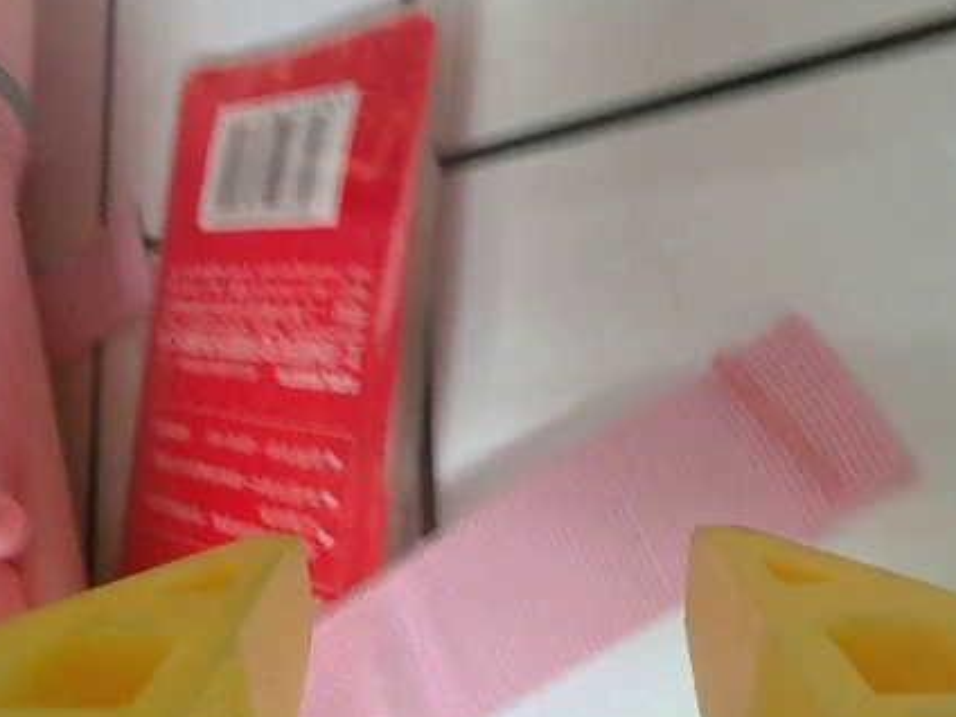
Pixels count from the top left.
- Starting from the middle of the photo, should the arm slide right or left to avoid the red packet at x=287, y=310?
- right
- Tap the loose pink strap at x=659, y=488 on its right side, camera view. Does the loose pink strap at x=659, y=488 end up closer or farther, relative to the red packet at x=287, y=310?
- closer
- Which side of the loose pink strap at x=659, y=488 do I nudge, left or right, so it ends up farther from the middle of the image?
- left
